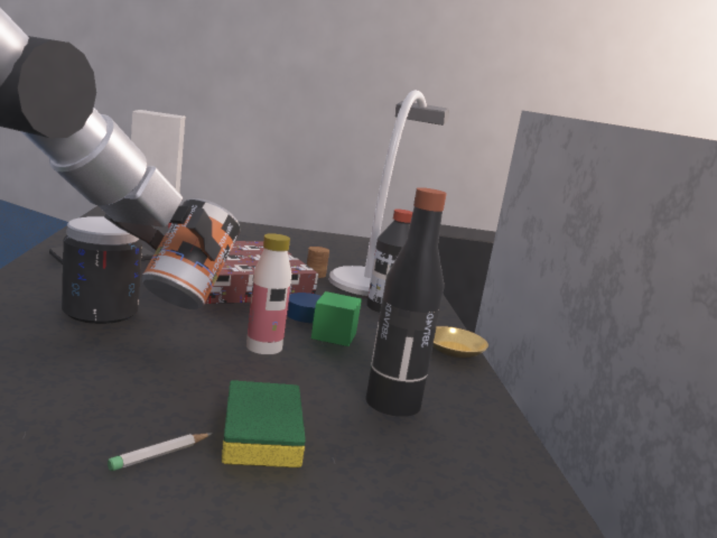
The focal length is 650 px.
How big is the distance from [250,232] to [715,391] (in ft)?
2.932

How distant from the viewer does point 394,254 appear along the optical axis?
3.099 ft

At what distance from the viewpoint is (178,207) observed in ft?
2.195

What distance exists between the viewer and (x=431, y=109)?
3.668 feet

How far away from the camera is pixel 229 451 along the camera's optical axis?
1.773ft

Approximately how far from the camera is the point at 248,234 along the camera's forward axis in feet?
4.287

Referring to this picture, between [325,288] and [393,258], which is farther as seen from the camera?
[325,288]

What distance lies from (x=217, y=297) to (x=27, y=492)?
1.471 feet

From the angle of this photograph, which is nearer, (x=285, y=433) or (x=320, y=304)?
(x=285, y=433)

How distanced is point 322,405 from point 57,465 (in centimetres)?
25.5

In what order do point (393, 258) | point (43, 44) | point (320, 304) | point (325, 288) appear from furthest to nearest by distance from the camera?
point (325, 288), point (393, 258), point (320, 304), point (43, 44)

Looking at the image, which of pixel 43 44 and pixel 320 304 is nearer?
pixel 43 44

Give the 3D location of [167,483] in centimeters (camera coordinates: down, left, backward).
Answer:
(16.8, 15.0, -50.9)

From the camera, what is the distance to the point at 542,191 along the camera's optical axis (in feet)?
4.070

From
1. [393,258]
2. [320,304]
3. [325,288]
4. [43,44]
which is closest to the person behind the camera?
[43,44]

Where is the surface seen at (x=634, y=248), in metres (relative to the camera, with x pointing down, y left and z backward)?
(-0.029, -0.381, -0.898)

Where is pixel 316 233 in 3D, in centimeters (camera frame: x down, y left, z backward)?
(-7.6, 9.1, -140.5)

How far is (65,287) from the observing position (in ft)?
2.539

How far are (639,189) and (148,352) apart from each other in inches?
26.79

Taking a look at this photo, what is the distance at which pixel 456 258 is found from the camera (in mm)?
2082

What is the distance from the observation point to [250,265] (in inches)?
37.76

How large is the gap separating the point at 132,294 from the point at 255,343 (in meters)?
0.168

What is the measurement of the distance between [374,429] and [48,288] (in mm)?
504
